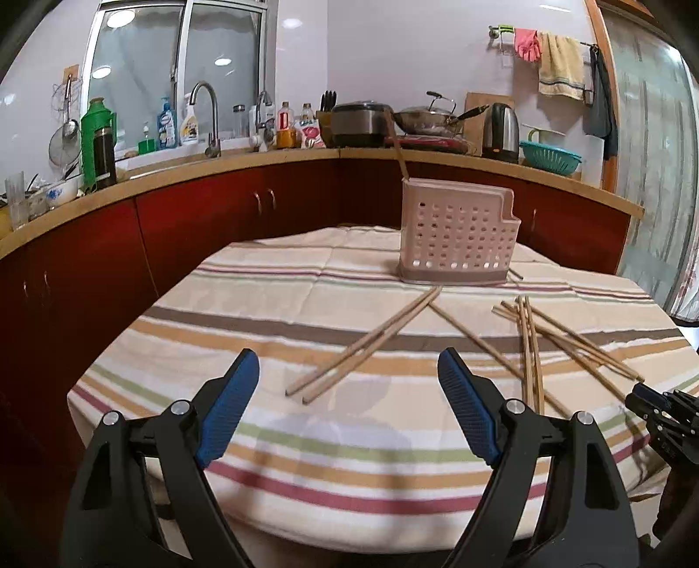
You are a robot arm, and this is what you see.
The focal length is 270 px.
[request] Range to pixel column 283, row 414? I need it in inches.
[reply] 7.8
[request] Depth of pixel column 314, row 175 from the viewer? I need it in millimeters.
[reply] 937
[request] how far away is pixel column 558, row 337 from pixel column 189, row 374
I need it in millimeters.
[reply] 428
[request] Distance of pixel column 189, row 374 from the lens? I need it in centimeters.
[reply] 22.5
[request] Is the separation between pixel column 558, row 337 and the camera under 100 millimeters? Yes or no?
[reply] No
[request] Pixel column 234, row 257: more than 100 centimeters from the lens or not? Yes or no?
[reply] No
